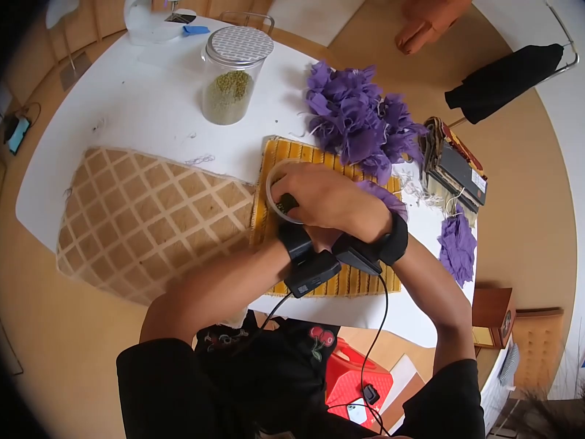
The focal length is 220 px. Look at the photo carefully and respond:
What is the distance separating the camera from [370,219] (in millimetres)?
222

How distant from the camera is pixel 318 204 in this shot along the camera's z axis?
0.240 meters

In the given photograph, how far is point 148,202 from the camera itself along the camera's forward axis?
0.278 m

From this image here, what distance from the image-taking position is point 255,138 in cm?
35.8

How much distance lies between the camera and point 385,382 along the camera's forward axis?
0.620 m

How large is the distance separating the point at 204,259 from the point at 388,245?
23.7 centimetres

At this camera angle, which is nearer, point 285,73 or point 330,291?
point 330,291

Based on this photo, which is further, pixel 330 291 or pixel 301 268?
pixel 330 291

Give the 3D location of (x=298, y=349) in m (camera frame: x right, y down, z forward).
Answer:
(0.008, 0.331, 0.503)

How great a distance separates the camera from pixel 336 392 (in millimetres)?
565

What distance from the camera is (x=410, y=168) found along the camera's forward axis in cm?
47.4

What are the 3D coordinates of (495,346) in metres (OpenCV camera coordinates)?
(1.551, 1.024, 0.983)

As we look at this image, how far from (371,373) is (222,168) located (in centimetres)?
78.8

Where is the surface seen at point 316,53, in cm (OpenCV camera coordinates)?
(15.3, -130.8, 140.9)

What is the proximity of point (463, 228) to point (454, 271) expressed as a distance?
128 mm

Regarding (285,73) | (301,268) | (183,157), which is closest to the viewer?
(301,268)

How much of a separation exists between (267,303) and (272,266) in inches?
3.13

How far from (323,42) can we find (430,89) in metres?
0.924

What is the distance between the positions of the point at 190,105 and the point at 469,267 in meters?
0.793

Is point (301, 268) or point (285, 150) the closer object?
point (301, 268)

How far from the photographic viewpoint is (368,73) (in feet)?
1.397

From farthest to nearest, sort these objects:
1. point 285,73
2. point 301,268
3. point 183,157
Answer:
point 285,73
point 183,157
point 301,268

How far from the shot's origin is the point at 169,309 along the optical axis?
9.05 inches
